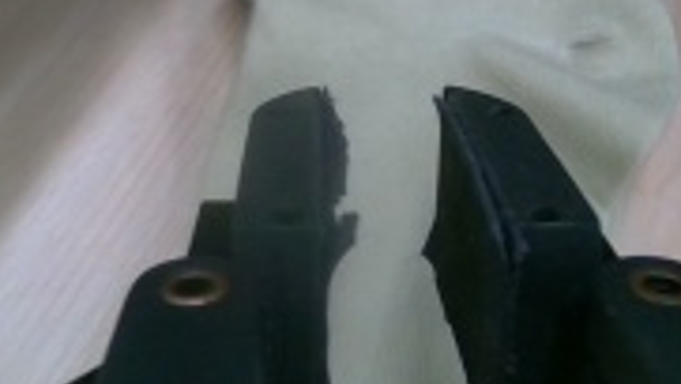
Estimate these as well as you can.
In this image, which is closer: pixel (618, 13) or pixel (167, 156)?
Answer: pixel (167, 156)
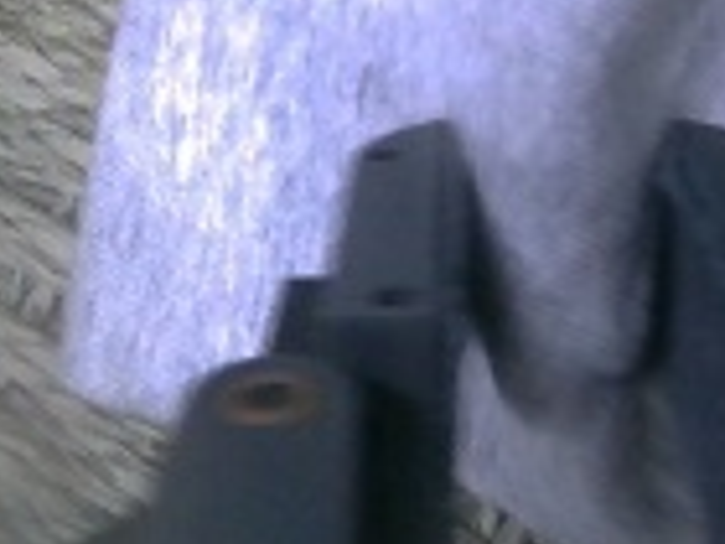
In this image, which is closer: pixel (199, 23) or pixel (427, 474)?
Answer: pixel (427, 474)
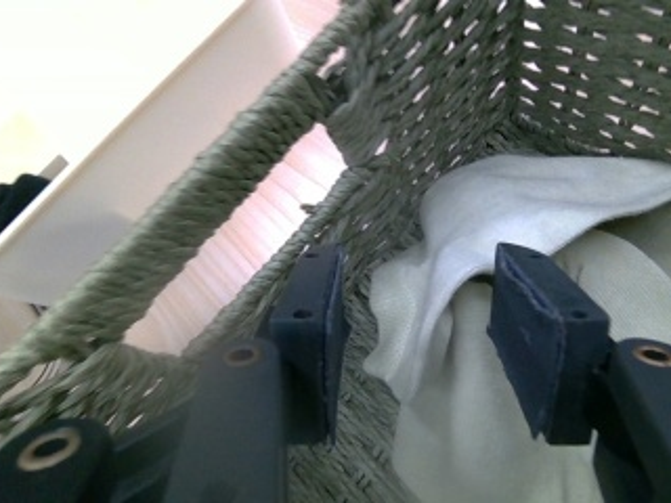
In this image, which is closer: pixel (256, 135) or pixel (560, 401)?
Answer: pixel (560, 401)
